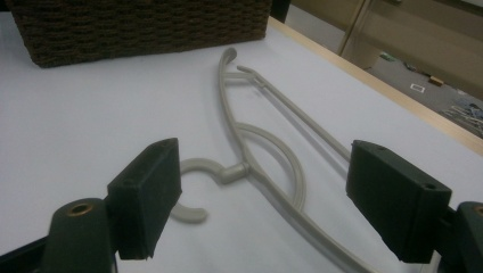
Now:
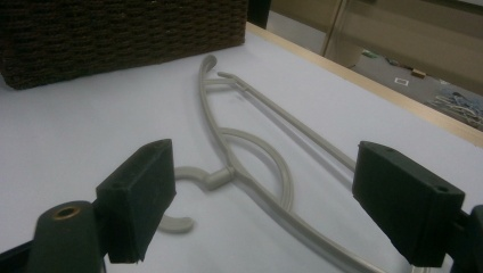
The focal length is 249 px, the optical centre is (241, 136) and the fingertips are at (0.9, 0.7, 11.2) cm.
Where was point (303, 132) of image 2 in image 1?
[317, 133]
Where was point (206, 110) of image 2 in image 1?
[224, 104]
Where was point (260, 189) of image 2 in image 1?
[273, 187]
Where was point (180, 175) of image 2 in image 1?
[196, 167]
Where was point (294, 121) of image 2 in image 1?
[309, 120]
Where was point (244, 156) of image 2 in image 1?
[259, 153]
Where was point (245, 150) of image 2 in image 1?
[260, 147]
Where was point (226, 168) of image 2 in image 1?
[241, 164]
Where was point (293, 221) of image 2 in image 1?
[302, 221]
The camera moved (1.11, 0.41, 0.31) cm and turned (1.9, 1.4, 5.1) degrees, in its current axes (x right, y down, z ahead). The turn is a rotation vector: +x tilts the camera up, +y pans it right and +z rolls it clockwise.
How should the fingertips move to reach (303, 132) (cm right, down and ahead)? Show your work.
Same point in image 1: (317, 133)
Lens distortion: small
Without the rotation = (317, 133) rotated by (-1.9, -1.4, -5.1) degrees = (310, 135)
Shift in x = 310 − 303 = 7 px, too small to triangulate
Depth by eye ≈ 30.0 cm
Right of the camera = (x − centre x) × depth / focal length = (303 − 241) × 30.0 / 249 = 7.5 cm
Down from the camera = (y − centre y) × depth / focal length = (132 − 136) × 30.0 / 249 = -0.5 cm
From the fingertips = (right, down, depth) − fingertips = (7.5, -0.5, 30.0) − (0.9, 0.7, 11.2) = (6.6, -1.2, 18.8) cm
Between the fingers? no
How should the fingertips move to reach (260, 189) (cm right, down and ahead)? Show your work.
Same point in image 1: (273, 187)
Lens distortion: small
Without the rotation = (273, 187) rotated by (-1.9, -1.4, -5.1) degrees = (272, 193)
Shift in x = 272 − 260 = 12 px
Pixels from centre = 272 − 241 = 31 px
Depth = (focal length × move right − pixels from centre × move ahead) / shift = (249 × 1.11 − 31 × 0.31) / 12 = (276.39 − 9.61) / 12 = 266.78 / 12 = 22.2 cm
Right of the camera = (x − centre x) × depth / focal length = (260 − 241) × 22.2 / 249 = 1.7 cm
Down from the camera = (y − centre y) × depth / focal length = (189 − 136) × 22.2 / 249 = 4.7 cm
From the fingertips = (right, down, depth) − fingertips = (1.7, 4.7, 22.2) − (0.9, 0.7, 11.2) = (0.8, 4.0, 11.0) cm
Between the fingers? no
